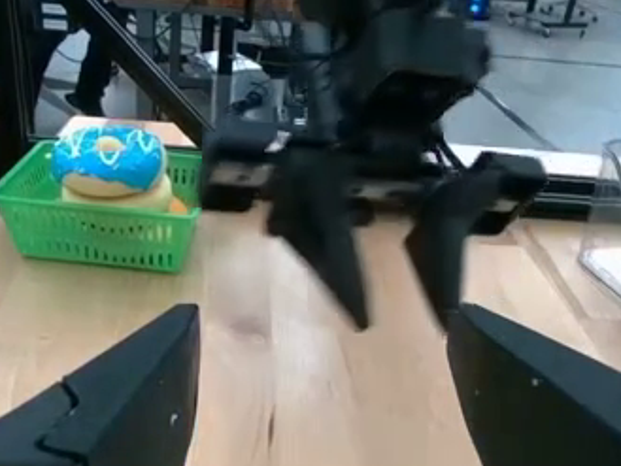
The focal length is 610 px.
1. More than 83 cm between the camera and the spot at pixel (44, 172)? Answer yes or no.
No
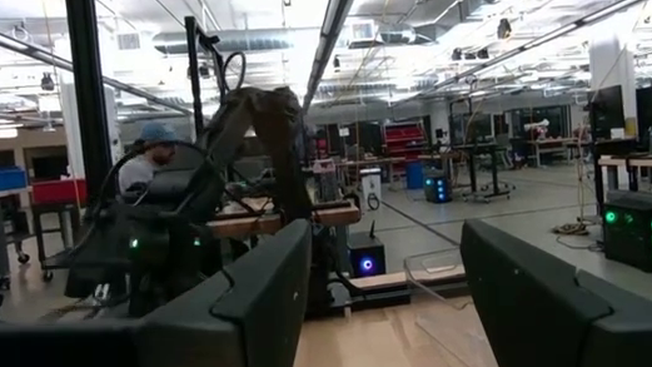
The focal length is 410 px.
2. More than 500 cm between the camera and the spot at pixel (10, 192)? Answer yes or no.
No
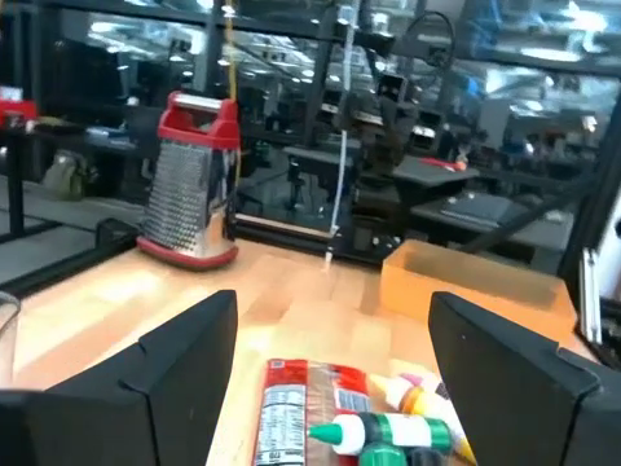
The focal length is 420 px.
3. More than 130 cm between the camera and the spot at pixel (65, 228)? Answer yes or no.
Yes
